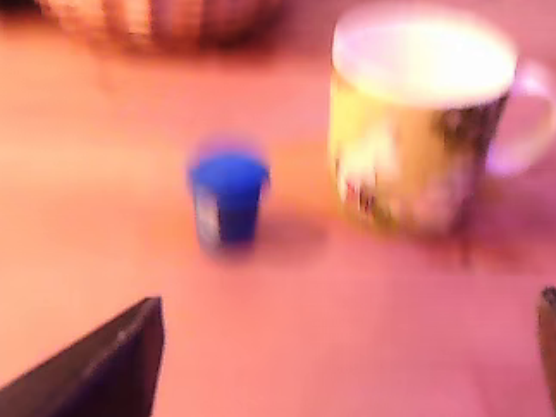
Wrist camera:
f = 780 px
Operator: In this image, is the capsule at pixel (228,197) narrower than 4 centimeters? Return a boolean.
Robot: true
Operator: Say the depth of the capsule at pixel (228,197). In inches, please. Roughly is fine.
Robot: 12 inches, roughly.
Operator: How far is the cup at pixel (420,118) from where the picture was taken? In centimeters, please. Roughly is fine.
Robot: It's about 32 centimeters away.
